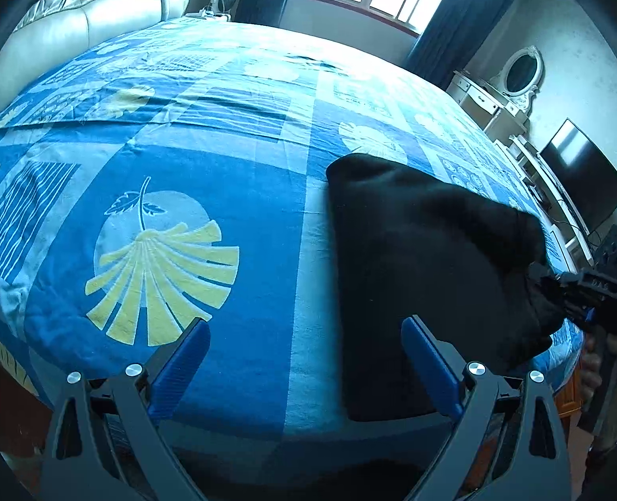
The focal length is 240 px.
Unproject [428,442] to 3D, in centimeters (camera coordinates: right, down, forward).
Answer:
(10.2, 16.1, 13.9)

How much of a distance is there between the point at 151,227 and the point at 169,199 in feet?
0.11

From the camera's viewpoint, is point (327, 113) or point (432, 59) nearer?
point (327, 113)

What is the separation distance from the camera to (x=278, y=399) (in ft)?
0.45

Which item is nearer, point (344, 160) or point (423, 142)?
point (344, 160)

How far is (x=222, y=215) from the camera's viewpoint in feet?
0.65

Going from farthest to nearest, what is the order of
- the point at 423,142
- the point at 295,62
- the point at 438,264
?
the point at 295,62
the point at 423,142
the point at 438,264

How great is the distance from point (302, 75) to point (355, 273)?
515 millimetres

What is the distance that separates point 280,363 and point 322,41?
1.41m

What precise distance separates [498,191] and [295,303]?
60.1cm

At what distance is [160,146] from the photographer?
0.22 metres

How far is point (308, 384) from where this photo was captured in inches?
5.78

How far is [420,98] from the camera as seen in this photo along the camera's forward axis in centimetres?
72.0

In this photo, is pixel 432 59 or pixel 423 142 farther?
pixel 432 59

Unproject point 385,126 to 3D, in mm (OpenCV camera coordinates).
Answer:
(150, -242, 417)

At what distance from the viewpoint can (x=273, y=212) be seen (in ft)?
0.71

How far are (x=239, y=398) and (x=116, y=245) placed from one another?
147 millimetres

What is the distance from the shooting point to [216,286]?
0.538 ft

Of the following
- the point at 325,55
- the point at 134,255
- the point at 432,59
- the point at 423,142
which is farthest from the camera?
the point at 432,59

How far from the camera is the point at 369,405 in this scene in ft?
0.43

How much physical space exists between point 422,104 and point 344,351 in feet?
2.83

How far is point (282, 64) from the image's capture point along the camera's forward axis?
49.5cm

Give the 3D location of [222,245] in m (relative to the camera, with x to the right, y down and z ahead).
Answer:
(-0.067, -0.004, 0.182)
